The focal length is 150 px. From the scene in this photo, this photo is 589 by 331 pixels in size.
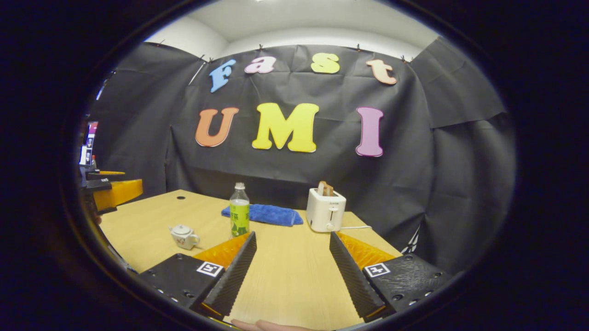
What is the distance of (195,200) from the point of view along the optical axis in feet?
2.346

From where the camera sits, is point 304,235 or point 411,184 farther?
point 411,184

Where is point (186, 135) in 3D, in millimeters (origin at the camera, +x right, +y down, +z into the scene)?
(-869, -305, 900)

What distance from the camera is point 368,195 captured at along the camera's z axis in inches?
28.38

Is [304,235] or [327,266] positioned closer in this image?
[327,266]

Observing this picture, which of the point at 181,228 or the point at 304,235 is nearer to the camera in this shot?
the point at 181,228

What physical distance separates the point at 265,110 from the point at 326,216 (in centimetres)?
72.7

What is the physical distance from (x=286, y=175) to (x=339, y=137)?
14.33 inches

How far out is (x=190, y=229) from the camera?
0.302 m

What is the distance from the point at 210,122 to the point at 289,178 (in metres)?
0.733

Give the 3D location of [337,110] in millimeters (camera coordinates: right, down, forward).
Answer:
(232, -370, 737)

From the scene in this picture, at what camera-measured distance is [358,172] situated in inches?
28.62

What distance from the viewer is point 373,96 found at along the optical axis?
67.5 cm

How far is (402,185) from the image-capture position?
2.120 ft

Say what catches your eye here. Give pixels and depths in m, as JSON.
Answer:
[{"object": "teapot", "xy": [184, 236], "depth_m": 0.264}, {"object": "bottle", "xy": [239, 216], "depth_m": 0.401}]

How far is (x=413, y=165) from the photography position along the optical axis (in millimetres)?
620

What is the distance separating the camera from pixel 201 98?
2.951ft

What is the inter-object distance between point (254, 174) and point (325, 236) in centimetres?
53.0
